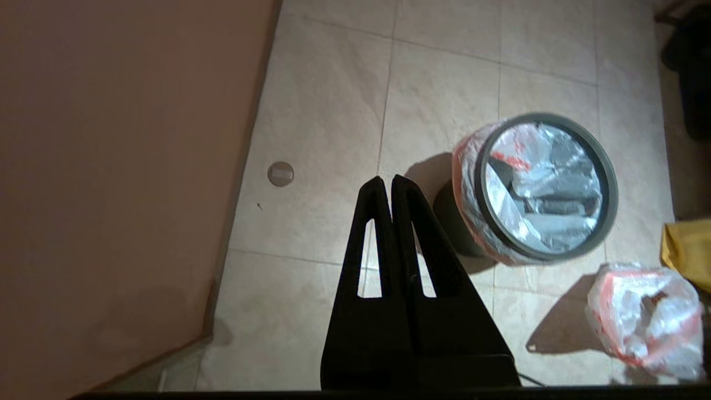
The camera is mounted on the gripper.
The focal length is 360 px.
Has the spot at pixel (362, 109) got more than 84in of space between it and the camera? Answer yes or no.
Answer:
no
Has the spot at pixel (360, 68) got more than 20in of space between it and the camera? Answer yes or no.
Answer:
yes
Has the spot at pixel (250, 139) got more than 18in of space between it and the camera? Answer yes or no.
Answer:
yes
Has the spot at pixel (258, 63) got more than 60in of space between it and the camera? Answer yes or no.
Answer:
no
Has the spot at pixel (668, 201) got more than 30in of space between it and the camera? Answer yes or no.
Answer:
yes
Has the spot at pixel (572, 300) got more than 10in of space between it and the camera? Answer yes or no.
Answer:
yes
